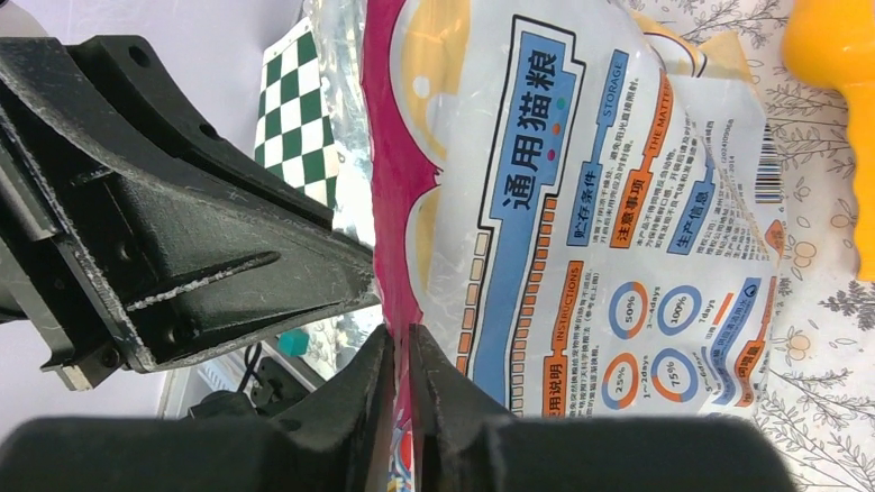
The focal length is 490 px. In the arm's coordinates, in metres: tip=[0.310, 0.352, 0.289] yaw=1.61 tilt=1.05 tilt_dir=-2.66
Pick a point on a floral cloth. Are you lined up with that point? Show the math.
Floral cloth: pixel (818, 407)
Going straight down, the gripper lands at: (626, 303)
Gap right in the image ≈ 0.114 m
Gap up in the image ≈ -0.065 m
Image right, in the arm's axes = (cos(yaw), sin(yaw)) = (cos(1.61), sin(1.61)) = (-0.039, 0.999)
Image up, in the arm's axes = (-sin(yaw), cos(yaw)) = (-0.999, -0.039)
Move = gap right * image right + gap up * image up = 0.114 * (-0.039, 0.999) + (-0.065) * (-0.999, -0.039) = (0.060, 0.116) m
Goal = tip + move = (0.310, 0.352) + (0.060, 0.116) = (0.370, 0.468) m
Length of the move = sqrt(0.060^2 + 0.116^2) = 0.131 m
Lined up (within 0.02 m)? 0.131 >= 0.02, so no
